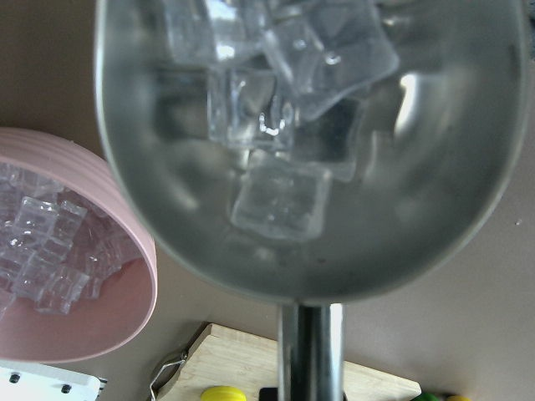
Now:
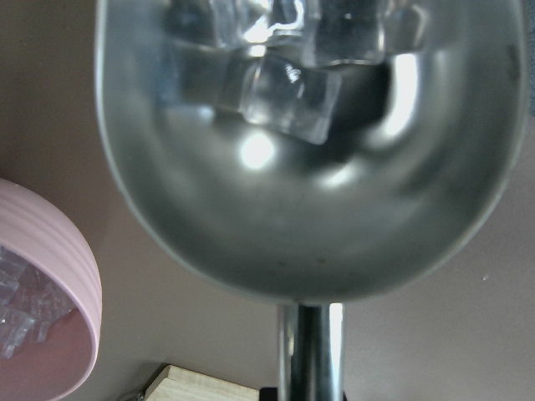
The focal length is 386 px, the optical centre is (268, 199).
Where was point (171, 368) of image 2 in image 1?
[213, 325]
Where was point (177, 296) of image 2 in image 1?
hidden
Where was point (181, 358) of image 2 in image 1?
[222, 317]
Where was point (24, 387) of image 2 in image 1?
[84, 339]
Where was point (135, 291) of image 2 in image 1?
hidden
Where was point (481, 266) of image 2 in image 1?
[515, 210]
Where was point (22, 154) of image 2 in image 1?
[70, 114]
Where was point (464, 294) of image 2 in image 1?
[497, 240]
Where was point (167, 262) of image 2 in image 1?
hidden
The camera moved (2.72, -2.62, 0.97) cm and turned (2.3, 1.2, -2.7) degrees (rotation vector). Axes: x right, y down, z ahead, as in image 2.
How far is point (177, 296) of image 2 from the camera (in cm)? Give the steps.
Same point in image 1: hidden, so can't triangulate
Depth ≈ 36.9 cm
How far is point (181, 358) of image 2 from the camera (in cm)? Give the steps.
Same point in image 1: (222, 317)
Lens distortion: small
Without the rotation = (222, 317) rotated by (-2.3, -1.2, 2.7) degrees = (207, 332)
Parallax in x = 207 - 181 = 26 px
Pixels from centre = 207 - 268 = -61 px
Depth = (focal length * move right - pixels from centre * move ahead) / parallax = (386 * 2.72 - (-61) * 0.97) / 26 = (1049.92 - (-59.17)) / 26 = 1109.09 / 26 = 42.7 cm
